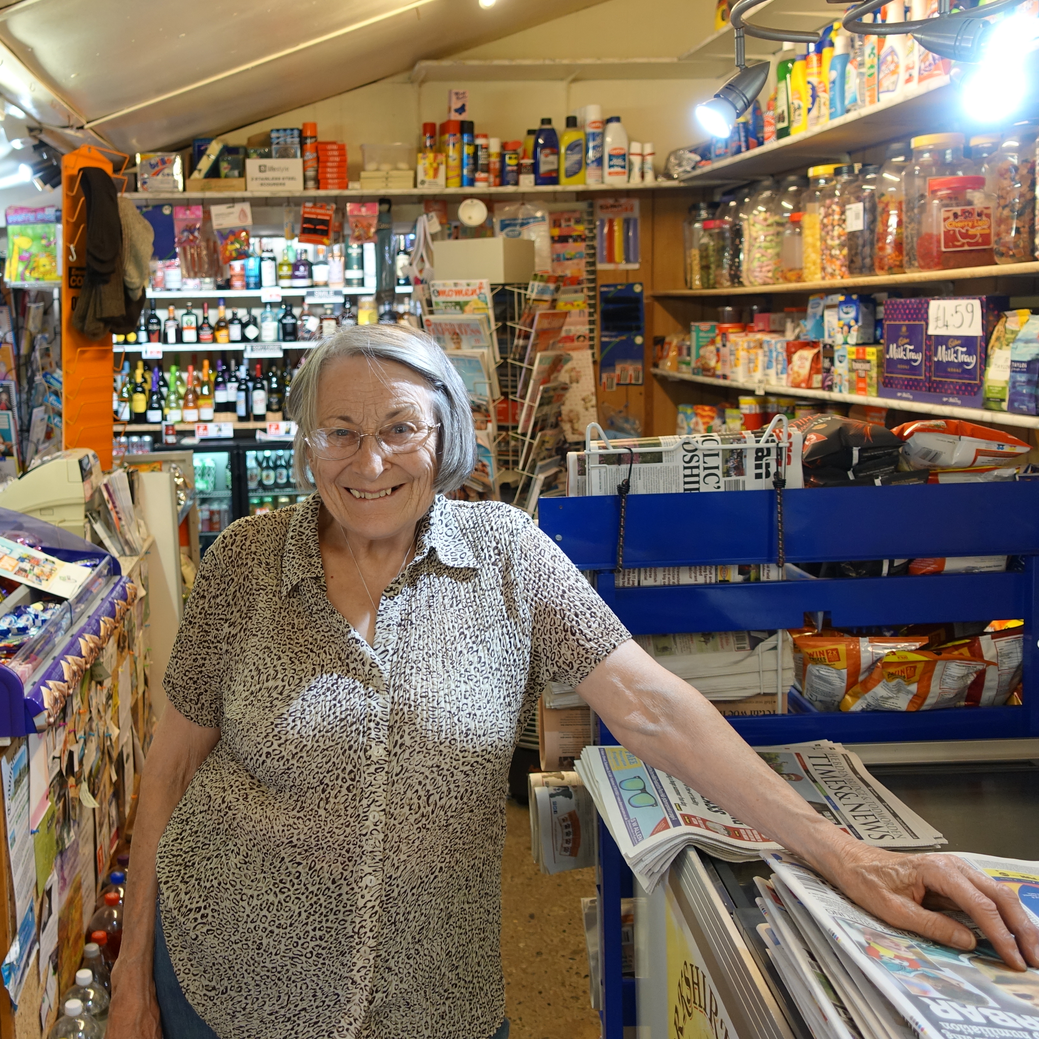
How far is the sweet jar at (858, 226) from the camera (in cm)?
267.0
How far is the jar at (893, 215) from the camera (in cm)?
249.4
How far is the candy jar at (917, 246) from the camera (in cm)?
237.0
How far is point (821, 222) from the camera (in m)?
2.796
